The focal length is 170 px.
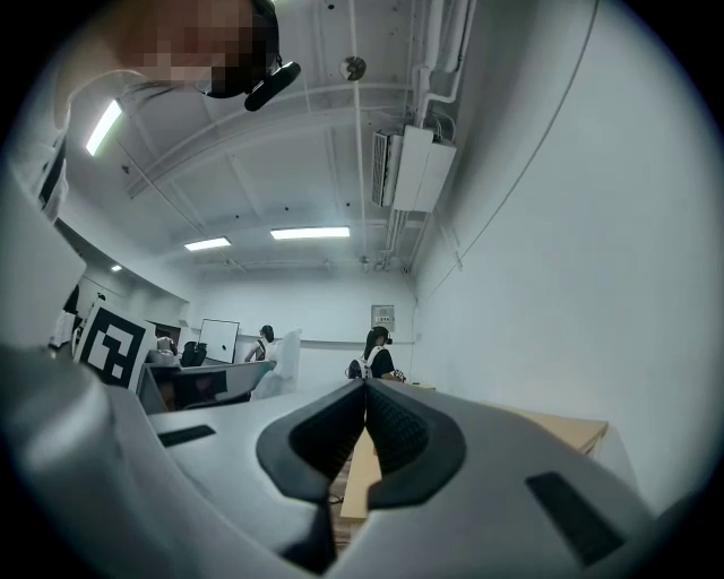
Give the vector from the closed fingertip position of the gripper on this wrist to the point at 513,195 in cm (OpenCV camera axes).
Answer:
(106.5, -75.0, 79.2)

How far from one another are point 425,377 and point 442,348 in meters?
0.84

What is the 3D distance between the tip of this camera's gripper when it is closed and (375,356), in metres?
1.67

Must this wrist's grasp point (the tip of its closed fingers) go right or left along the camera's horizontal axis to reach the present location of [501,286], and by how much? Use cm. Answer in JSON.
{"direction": "right", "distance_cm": 105.1}

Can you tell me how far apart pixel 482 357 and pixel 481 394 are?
1.087 feet

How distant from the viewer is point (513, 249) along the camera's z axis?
3.201 feet

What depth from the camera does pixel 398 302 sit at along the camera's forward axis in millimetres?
3497

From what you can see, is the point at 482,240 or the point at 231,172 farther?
the point at 231,172

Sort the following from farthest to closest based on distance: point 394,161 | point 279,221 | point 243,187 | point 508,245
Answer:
1. point 279,221
2. point 243,187
3. point 394,161
4. point 508,245

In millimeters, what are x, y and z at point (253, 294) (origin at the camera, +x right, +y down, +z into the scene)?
(-2566, 58, 3538)

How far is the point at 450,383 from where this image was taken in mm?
1799

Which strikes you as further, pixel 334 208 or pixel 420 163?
pixel 334 208

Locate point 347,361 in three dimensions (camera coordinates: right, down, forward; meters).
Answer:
(-0.336, 1.334, 3.147)

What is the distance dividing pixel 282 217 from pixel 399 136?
2390 millimetres

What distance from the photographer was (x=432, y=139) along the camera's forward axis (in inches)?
46.96

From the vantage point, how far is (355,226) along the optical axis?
2863 mm

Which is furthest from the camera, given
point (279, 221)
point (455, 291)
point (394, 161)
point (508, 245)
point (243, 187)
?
point (279, 221)

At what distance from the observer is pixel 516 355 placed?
2.957 ft

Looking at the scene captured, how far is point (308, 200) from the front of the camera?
2512 millimetres

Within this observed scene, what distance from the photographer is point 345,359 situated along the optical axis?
3.16 meters

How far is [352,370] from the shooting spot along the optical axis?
168.6 centimetres

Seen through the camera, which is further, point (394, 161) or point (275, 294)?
point (275, 294)

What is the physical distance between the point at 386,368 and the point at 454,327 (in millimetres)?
940

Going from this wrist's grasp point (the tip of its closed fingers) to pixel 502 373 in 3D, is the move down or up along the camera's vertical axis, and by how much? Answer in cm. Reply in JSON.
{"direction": "down", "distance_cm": 55.9}

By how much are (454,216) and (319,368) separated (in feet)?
11.03

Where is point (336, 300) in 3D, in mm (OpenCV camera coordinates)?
(-597, 171, 3513)

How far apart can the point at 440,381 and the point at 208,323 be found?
4.88 m
